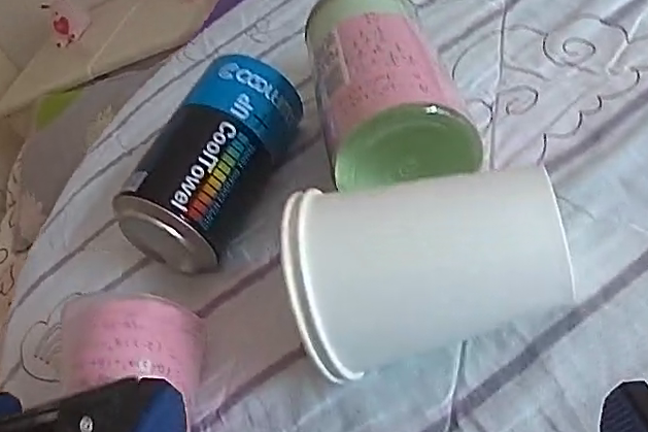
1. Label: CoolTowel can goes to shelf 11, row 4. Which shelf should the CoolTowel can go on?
The CoolTowel can should go on shelf 11.
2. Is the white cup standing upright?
No, the white cup is lying on its side.
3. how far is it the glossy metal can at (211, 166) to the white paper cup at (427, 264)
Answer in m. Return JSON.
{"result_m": 0.151}
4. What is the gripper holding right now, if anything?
Nothing that can be seen
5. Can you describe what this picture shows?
A white cup, a black and blue CoolTowel can, a greenish container with a pink label and another pink-covered item lie on a patterned cloth, with parts of a gripper at the bottom edge.
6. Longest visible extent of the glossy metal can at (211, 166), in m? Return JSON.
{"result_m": 0.124}
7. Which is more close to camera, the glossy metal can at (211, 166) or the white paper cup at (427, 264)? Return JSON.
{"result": "white paper cup"}
